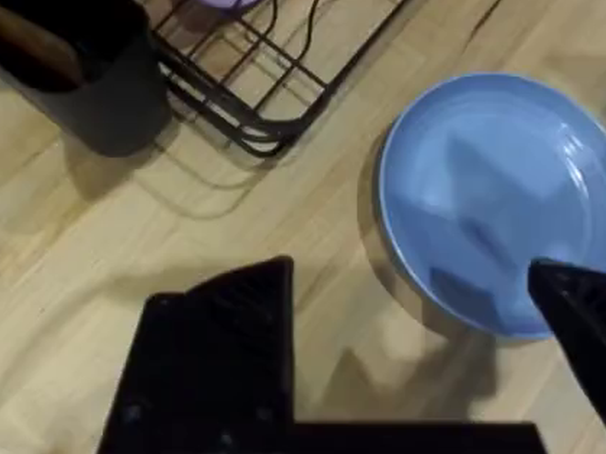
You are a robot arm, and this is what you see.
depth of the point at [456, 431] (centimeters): 10
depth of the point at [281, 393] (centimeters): 12
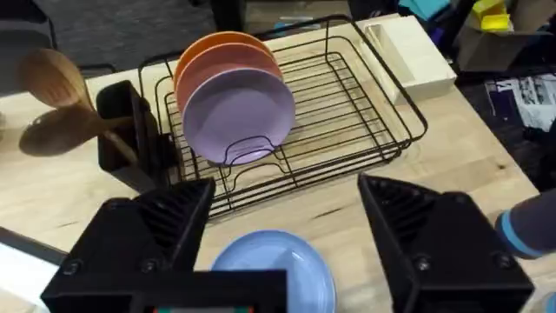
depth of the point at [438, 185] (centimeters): 53
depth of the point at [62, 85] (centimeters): 41
